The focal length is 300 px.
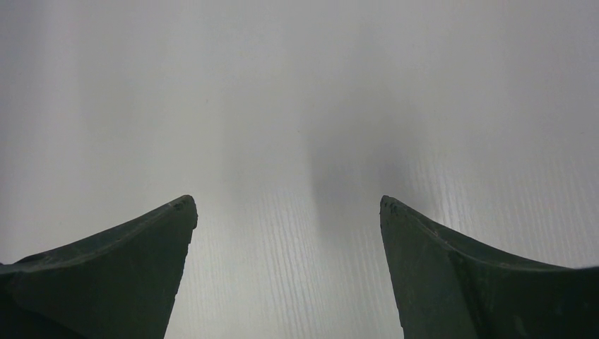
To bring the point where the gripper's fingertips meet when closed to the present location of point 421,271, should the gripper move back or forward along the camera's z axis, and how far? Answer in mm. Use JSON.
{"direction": "back", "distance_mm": 53}

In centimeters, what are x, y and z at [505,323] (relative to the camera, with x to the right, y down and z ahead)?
(4.2, 3.1, 6.0)

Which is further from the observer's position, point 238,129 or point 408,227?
point 238,129

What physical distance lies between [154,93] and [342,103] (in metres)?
0.181

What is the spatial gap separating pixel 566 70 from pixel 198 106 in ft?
0.896

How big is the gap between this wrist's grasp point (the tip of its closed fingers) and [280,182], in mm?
95

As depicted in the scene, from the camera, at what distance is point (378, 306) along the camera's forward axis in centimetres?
21.5

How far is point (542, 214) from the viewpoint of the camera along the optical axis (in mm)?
190

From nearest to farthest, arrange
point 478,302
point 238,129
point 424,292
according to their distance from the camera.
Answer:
point 478,302 → point 424,292 → point 238,129

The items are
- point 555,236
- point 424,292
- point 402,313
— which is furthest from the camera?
point 555,236

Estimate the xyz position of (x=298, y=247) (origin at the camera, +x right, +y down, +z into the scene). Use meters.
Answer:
(0.002, 0.062, 0.236)

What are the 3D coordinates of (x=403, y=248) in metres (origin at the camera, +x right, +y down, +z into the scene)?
(0.040, 0.030, 0.113)

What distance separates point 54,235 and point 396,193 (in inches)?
13.49

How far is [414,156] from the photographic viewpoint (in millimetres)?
215

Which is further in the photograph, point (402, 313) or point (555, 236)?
point (555, 236)

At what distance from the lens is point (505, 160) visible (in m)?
0.198

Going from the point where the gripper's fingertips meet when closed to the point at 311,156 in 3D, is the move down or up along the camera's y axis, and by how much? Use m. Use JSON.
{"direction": "up", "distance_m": 0.027}

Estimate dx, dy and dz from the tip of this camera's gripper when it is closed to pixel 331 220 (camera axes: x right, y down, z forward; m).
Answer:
(0.033, 0.022, 0.080)

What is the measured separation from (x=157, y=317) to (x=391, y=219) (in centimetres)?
9.9

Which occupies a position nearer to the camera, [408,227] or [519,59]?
[408,227]

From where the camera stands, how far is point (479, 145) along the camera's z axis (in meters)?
0.204

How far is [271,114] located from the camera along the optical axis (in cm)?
25.0

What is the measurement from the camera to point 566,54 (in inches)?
7.59

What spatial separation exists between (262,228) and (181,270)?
11.6cm

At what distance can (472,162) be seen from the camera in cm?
20.4

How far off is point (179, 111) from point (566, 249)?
0.307 metres

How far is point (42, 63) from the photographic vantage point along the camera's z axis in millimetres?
338
